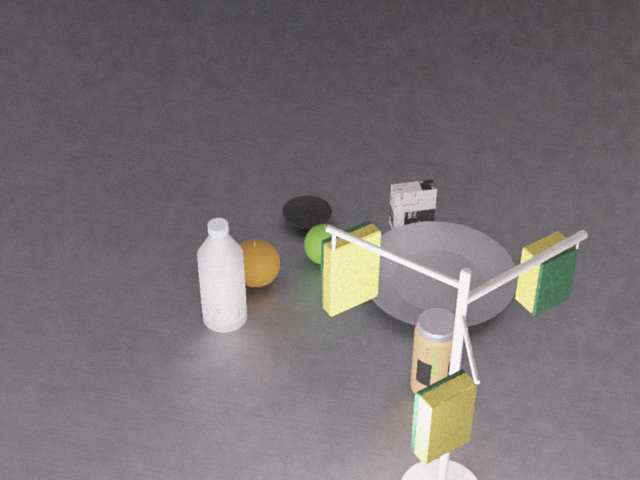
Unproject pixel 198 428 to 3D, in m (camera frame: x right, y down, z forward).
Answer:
(-0.175, 0.271, 1.684)

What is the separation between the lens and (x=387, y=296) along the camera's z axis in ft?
6.127

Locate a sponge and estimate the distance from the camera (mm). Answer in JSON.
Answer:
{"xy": [349, 270], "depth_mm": 1426}

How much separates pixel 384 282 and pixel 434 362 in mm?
265

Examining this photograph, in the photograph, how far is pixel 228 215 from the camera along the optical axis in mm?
2032

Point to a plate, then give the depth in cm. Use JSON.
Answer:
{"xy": [447, 258], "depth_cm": 194.5}

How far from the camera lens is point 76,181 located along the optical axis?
6.896 ft

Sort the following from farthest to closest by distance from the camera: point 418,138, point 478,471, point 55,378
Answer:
point 418,138, point 55,378, point 478,471

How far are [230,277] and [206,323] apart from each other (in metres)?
0.118

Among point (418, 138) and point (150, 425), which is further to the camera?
point (418, 138)

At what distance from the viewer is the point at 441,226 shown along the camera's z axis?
198.3 cm

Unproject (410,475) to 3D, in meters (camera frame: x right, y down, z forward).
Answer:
(0.124, 0.323, 1.605)

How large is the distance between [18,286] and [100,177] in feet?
0.973

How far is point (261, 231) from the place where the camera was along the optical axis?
2001 mm

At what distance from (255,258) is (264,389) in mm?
225

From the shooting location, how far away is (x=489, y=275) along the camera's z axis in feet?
6.264

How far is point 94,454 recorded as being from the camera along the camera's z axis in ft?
5.411

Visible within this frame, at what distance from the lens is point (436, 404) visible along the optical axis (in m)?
1.266
